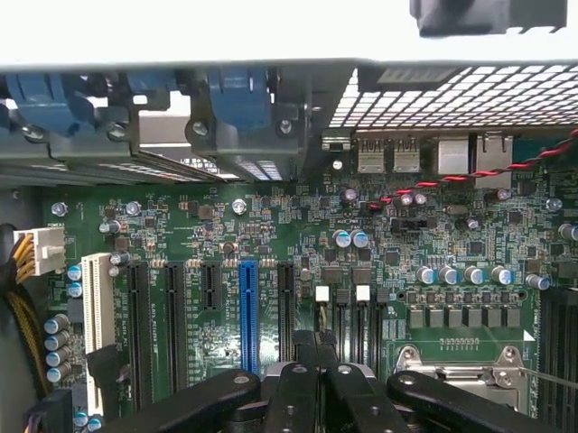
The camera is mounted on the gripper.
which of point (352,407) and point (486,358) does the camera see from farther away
point (486,358)
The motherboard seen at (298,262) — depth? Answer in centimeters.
19.8 cm
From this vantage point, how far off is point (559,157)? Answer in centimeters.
18.7 cm
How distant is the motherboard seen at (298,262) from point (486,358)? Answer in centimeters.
11.9 cm
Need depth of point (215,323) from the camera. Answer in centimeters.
20.1 cm
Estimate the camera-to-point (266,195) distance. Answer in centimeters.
19.7 cm
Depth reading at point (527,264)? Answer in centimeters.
19.5 cm
